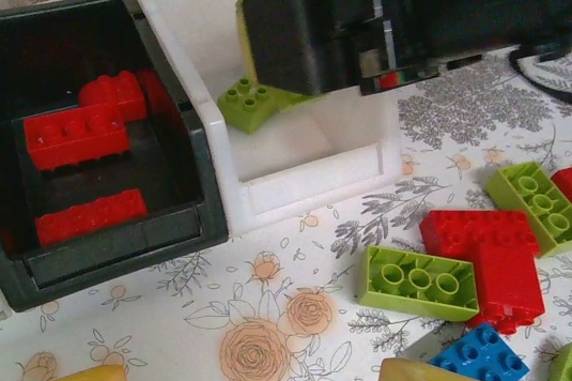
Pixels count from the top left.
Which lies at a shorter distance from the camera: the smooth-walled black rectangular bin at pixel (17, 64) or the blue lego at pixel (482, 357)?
The blue lego.
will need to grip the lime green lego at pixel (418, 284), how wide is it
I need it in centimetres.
3.5 centimetres.
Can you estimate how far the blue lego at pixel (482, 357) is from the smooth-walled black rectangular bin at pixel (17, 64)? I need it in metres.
0.338 metres.
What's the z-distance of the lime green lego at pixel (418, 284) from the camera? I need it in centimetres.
24.8 centimetres.
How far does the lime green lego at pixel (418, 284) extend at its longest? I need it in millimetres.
66 millimetres.
